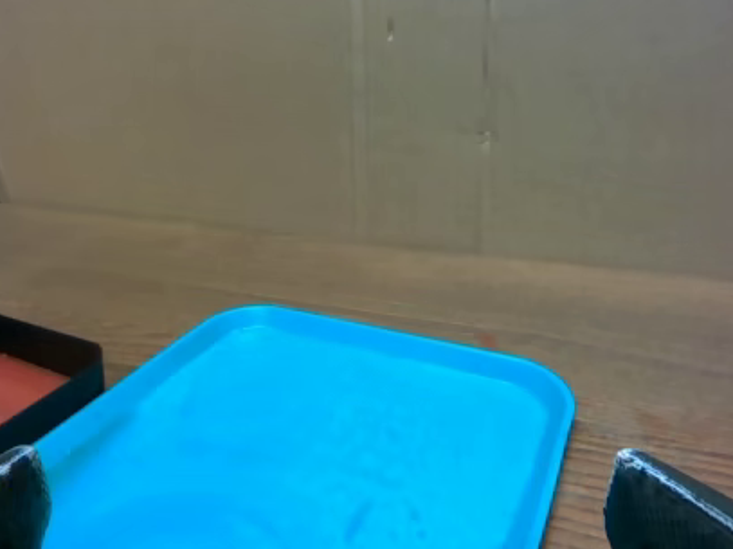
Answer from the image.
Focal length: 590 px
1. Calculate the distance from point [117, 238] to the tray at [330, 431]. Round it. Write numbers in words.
Nineteen inches
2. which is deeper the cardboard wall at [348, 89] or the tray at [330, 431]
The cardboard wall
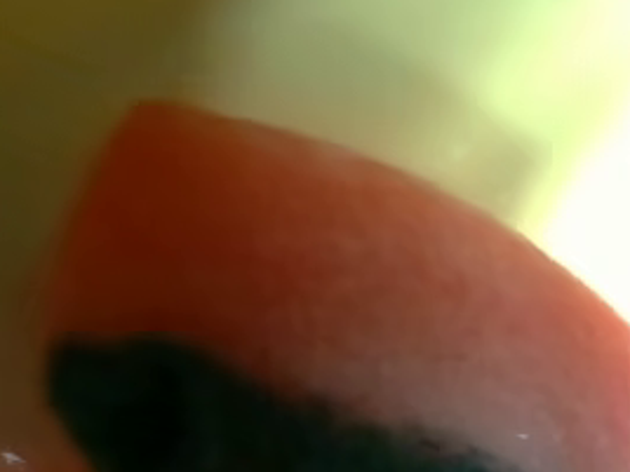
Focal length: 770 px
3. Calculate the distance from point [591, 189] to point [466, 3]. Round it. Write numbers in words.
One inch
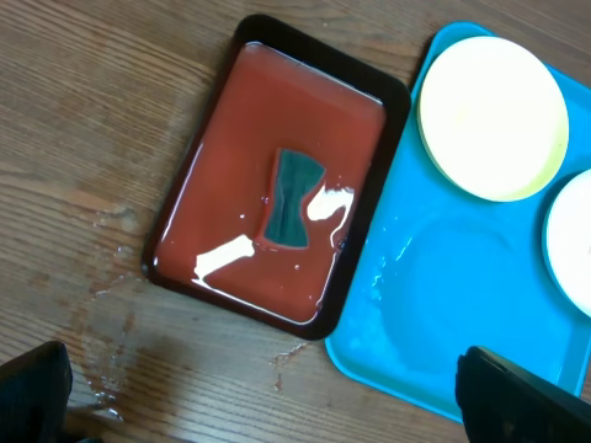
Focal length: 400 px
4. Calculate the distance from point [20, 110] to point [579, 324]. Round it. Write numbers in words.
Twenty-five inches
